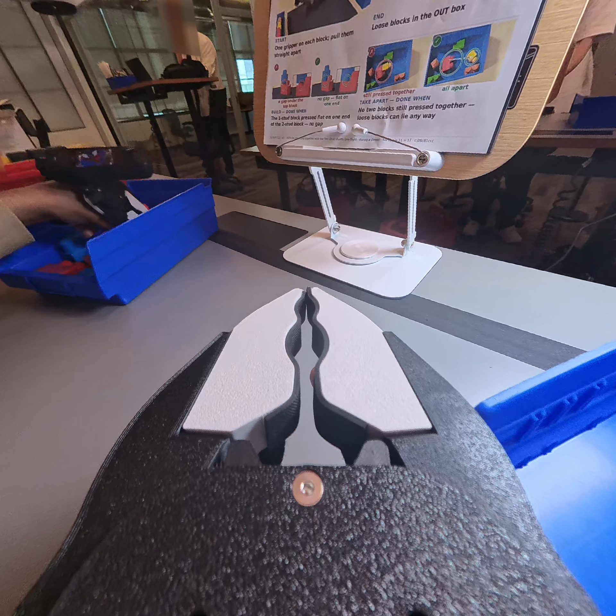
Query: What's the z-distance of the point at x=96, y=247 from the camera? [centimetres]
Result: 31.5 centimetres
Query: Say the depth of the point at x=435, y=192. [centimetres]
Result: 272.1 centimetres
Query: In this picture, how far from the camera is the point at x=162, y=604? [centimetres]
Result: 3.7 centimetres
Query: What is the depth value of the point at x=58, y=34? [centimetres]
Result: 454.4 centimetres
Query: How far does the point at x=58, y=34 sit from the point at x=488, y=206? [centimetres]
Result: 748.4 centimetres
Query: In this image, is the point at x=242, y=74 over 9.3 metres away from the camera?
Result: no
